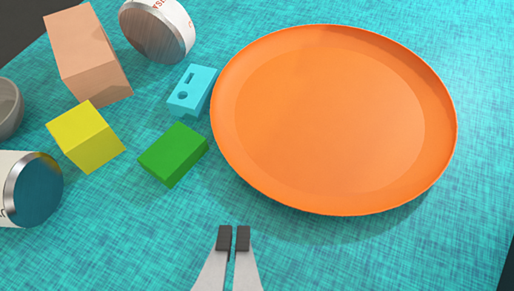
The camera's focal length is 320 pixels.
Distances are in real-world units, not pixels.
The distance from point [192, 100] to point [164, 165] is 0.080 m.
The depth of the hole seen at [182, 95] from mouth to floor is 0.008 m.
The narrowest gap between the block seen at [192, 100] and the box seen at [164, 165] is 0.017 m.
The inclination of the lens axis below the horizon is 58 deg.
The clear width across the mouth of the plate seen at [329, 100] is 0.252 m.
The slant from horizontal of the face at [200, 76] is 0 deg.
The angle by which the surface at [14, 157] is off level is 27 deg.
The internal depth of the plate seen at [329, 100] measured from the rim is 0.016 m.
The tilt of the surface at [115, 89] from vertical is 0 deg.
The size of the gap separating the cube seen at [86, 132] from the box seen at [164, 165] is 0.032 m.
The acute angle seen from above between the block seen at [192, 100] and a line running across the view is 71 deg.
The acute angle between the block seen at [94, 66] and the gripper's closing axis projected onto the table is 60 deg.
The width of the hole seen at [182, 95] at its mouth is 0.012 m.
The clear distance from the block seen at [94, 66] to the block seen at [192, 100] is 0.057 m.
